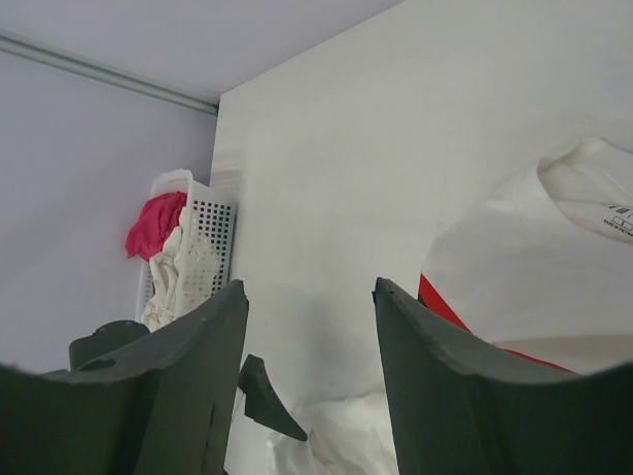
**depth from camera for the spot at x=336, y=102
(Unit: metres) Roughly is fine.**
Roughly 0.55 m.

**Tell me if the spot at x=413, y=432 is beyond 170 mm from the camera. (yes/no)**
No

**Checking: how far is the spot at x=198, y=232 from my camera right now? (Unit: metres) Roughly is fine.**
0.68 m, roughly.

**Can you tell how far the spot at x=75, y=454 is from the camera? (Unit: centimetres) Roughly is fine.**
I'd say 5 cm.

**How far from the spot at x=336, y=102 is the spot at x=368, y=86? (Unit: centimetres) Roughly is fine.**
My estimate is 6 cm.

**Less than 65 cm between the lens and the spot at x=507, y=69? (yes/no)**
Yes

